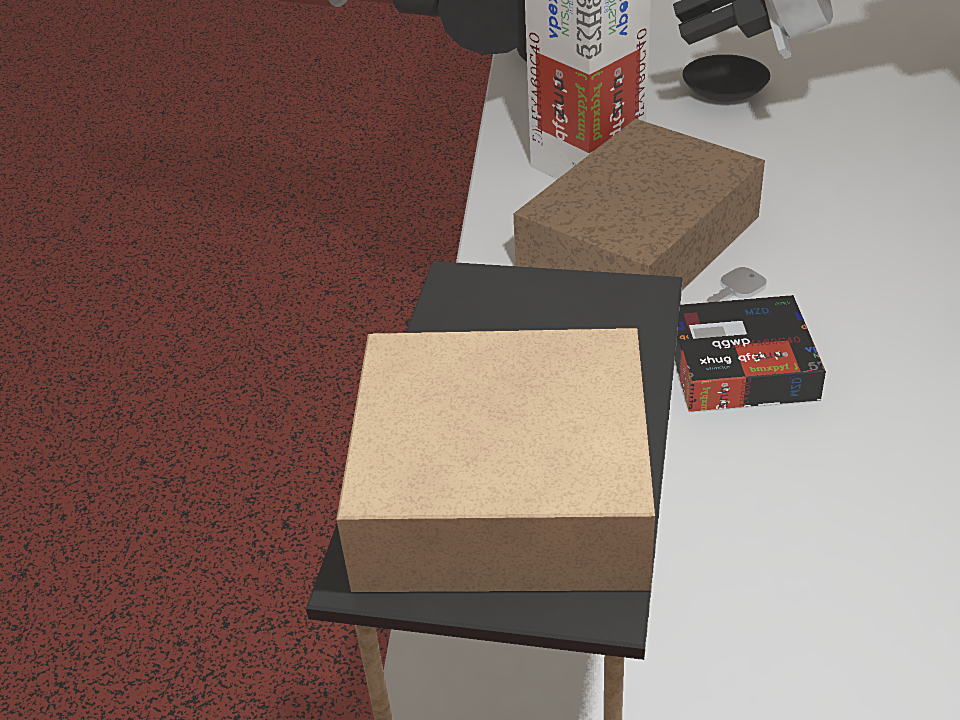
1. need distance the key seen at 739,284 to the bowl seen at 726,77
Report lengths in centimetres.
30.2 cm
2. The bowl seen at 726,77 is how far from the camera in centimetres?
107.0 cm
3. Report the point-to-point distance between pixel 638,263 and the box seen at 642,206. Report lengths in centimetres.
6.5 cm
4. How far is the key seen at 739,284 from me, looking through this camera in centimetres?
84.4 cm
